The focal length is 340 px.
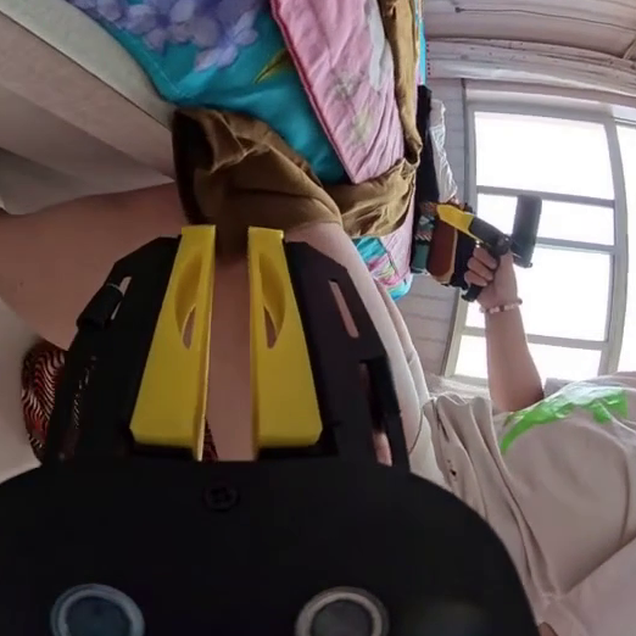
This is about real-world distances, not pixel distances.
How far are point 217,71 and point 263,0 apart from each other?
0.035 m

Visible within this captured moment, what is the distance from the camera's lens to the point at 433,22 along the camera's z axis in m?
1.803

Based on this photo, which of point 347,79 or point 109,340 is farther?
point 347,79

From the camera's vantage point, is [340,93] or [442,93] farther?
[442,93]

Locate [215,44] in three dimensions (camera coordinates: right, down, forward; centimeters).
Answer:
(-3.5, -10.1, 9.6)

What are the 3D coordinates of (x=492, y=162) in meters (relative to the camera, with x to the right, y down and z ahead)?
(1.336, -1.021, 2.209)

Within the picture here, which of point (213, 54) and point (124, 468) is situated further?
point (213, 54)

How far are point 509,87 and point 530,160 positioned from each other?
54.3 centimetres

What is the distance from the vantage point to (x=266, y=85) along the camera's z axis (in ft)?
0.420

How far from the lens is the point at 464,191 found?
6.900ft

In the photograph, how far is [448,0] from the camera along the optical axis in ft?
5.140

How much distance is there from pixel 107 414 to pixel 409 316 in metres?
2.282

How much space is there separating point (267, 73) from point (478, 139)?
2.701m

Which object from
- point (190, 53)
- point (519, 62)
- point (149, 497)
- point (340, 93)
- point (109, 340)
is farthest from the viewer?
point (519, 62)

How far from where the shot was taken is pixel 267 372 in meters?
0.078

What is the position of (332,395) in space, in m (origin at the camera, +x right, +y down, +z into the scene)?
(0.003, 0.017, 0.077)

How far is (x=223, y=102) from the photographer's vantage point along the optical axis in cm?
13.0

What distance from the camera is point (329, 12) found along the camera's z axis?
120 millimetres

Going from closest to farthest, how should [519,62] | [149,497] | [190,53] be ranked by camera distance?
[149,497] < [190,53] < [519,62]

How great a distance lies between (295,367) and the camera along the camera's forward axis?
8.0 centimetres

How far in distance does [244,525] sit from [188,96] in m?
0.152

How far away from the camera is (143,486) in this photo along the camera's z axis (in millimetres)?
51

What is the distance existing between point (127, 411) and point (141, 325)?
23 millimetres
